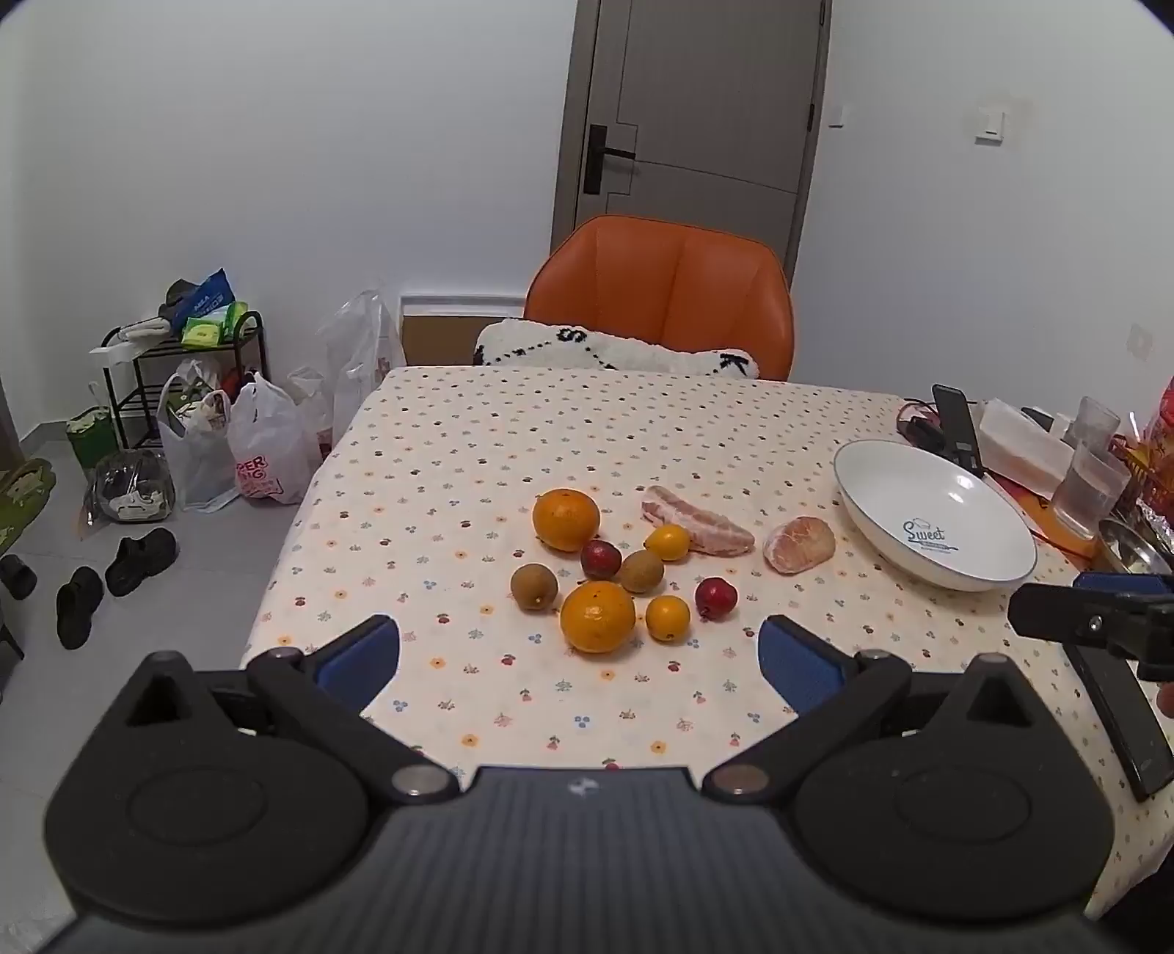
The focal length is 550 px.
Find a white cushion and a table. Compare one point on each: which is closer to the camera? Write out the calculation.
White cushion: at (615, 348), depth: about 88.1 cm
Table: at (454, 440), depth: about 46.4 cm
Comparison: 46.4 < 88.1
Answer: table
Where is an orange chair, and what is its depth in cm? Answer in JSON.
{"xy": [660, 293], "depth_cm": 94.2}
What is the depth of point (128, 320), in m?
1.451
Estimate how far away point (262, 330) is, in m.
1.577
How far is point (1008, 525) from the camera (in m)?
0.387
